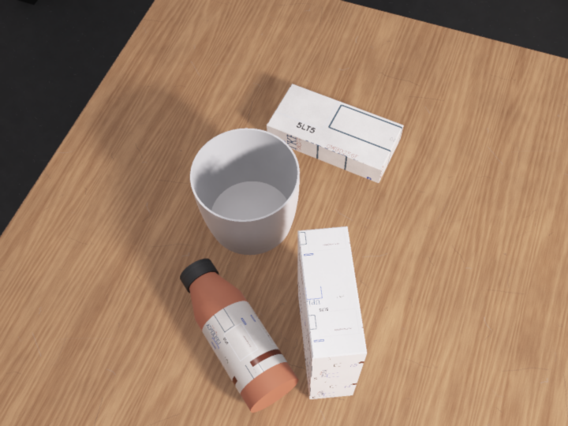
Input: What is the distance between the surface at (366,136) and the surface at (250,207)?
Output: 12.6 centimetres.
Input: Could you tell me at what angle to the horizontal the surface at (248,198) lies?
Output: 0 degrees.
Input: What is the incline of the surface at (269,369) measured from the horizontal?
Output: 13 degrees.
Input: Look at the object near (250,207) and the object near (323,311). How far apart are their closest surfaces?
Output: 4.1 centimetres.
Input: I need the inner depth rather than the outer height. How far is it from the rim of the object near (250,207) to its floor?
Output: 7.4 centimetres.
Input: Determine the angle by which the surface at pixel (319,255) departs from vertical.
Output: 90 degrees.
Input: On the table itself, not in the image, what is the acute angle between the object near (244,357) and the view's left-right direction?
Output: 57 degrees.
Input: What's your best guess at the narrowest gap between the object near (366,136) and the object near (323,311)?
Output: 11.3 centimetres.
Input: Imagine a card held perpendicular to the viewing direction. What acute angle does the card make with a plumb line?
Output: 62 degrees.
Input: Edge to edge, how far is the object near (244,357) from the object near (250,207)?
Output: 2.0 centimetres.
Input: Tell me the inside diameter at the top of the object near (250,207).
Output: 8.5 centimetres.
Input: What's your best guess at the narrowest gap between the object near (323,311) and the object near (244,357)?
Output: 0.7 centimetres.
